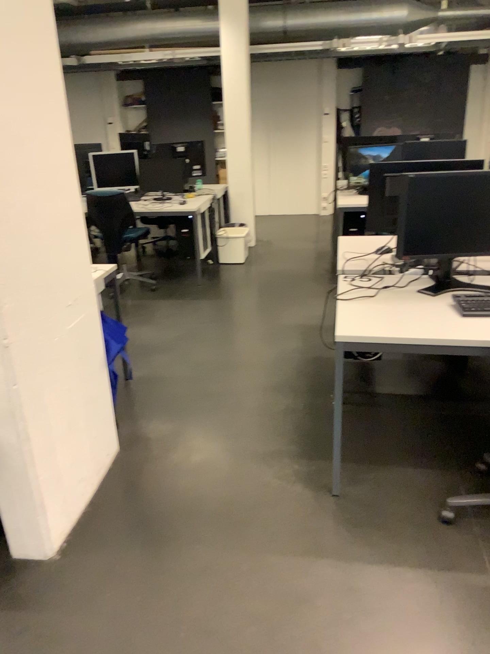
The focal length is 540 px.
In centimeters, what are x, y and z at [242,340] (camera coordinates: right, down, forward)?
(-1, 14, 384)

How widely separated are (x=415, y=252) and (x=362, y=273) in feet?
1.29

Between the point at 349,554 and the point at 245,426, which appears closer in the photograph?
the point at 349,554

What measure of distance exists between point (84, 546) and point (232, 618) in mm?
655

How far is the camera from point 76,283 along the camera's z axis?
2152 mm

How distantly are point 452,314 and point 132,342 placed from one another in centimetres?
235

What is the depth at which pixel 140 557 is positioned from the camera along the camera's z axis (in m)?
1.99

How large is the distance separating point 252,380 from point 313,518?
1220 mm

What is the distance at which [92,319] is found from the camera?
233cm

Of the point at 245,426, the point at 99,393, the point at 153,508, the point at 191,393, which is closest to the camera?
the point at 153,508

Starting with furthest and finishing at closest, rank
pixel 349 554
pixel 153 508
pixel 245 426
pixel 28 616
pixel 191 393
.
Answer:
pixel 191 393, pixel 245 426, pixel 153 508, pixel 349 554, pixel 28 616

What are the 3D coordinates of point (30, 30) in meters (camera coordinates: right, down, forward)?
(-0.71, -0.97, 1.81)

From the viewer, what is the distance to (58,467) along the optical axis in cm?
203

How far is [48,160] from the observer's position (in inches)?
75.4

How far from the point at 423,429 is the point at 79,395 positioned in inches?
65.3

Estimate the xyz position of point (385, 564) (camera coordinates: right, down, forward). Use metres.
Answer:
(0.50, 0.86, 1.91)

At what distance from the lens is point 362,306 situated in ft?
7.45

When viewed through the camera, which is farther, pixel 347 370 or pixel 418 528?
pixel 347 370

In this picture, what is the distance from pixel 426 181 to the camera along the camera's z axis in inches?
93.6

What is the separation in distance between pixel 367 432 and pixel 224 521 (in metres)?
0.91

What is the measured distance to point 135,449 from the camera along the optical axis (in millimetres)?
2639

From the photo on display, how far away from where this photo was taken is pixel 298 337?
3834 mm
